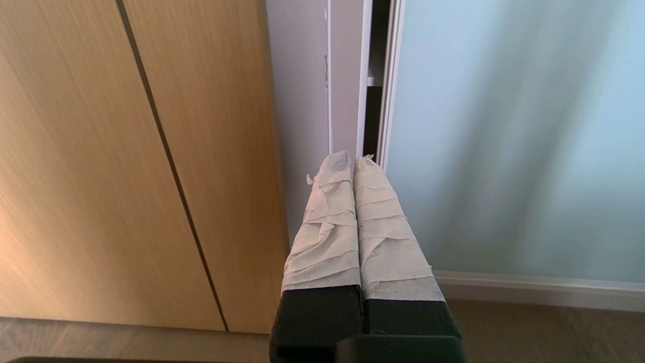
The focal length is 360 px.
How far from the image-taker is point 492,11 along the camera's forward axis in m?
0.54

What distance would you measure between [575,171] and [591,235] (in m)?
0.20

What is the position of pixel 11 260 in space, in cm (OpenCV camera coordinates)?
(-55.1, 14.0, 62.8)

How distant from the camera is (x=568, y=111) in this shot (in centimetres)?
63.5

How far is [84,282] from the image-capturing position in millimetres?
651

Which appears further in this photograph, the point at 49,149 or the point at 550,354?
the point at 550,354

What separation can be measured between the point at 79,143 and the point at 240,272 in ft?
1.01

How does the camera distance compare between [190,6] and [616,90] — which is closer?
[190,6]

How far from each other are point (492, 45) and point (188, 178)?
503 mm

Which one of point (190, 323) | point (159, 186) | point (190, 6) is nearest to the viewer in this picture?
point (190, 6)

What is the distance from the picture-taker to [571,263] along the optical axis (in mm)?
876

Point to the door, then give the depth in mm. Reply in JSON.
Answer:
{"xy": [213, 117], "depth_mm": 432}

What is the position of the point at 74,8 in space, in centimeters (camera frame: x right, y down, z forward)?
(-25.2, -17.6, 36.1)

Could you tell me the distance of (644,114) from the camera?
626 mm

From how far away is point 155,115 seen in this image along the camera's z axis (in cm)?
43.4

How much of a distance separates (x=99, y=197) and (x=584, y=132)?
0.81 meters

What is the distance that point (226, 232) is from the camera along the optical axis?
552 mm

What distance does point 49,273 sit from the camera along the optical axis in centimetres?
64.3
